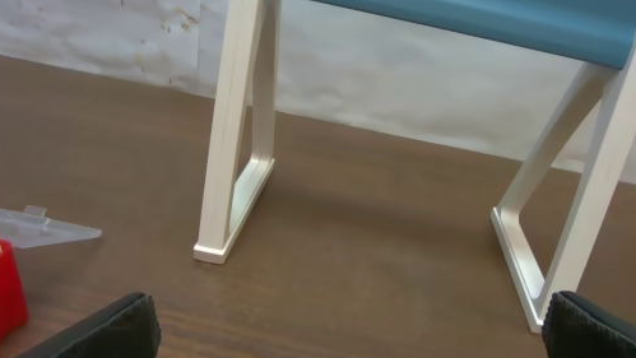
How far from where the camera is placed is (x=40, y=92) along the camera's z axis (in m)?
0.570

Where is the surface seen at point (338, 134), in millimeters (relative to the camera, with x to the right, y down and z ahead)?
(31, -65, 604)

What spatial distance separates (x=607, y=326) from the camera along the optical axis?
0.074m

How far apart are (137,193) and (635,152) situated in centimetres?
70.3

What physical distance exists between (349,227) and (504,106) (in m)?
0.335

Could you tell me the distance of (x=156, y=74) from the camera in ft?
2.093

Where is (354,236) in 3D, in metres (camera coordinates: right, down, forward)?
(0.037, 0.056, 0.407)

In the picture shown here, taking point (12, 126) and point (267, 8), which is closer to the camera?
point (267, 8)

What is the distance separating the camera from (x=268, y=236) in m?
0.390

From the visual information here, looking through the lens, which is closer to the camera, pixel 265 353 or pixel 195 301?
pixel 265 353

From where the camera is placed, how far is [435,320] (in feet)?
1.080

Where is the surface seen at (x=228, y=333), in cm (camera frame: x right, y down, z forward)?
(-6.1, 10.7, 29.6)

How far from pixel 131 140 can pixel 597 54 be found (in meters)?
0.471

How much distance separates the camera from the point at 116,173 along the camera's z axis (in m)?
0.441

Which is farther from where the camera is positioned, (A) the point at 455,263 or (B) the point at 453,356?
(A) the point at 455,263

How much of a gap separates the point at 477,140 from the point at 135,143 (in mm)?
471

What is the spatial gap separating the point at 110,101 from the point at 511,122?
1.865 ft

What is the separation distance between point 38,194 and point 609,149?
47.6 centimetres

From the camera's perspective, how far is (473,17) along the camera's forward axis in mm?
279

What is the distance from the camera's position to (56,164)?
0.438 metres

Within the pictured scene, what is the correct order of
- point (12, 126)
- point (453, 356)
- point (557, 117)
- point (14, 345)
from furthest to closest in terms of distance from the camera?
point (12, 126) > point (557, 117) > point (453, 356) > point (14, 345)

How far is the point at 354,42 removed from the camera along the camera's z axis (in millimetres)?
582

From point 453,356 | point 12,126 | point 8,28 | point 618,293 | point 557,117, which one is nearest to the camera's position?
point 453,356
